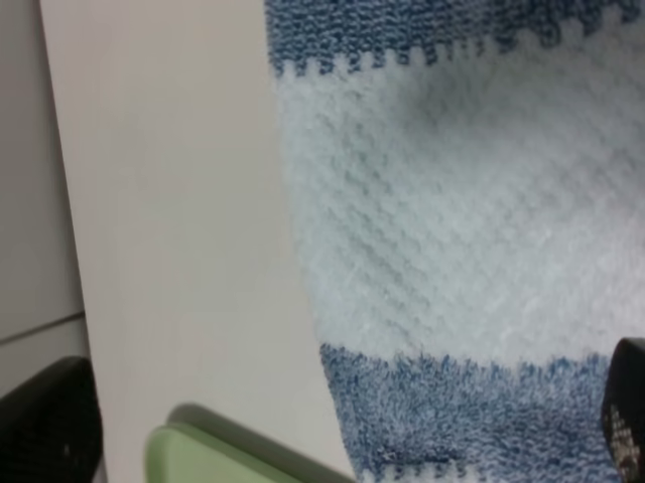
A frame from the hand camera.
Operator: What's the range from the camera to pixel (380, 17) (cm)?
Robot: 16.6cm
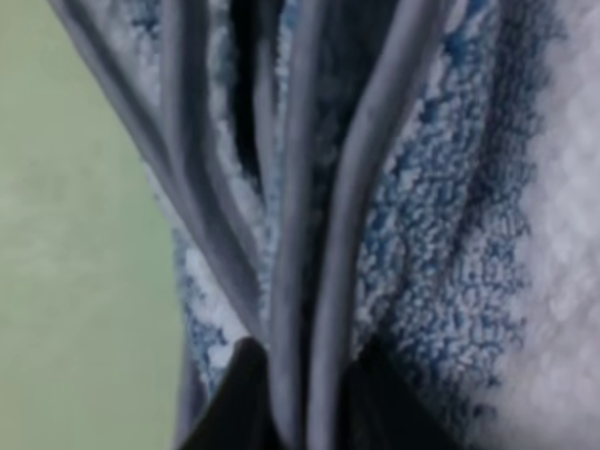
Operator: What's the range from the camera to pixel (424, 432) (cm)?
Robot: 9.3cm
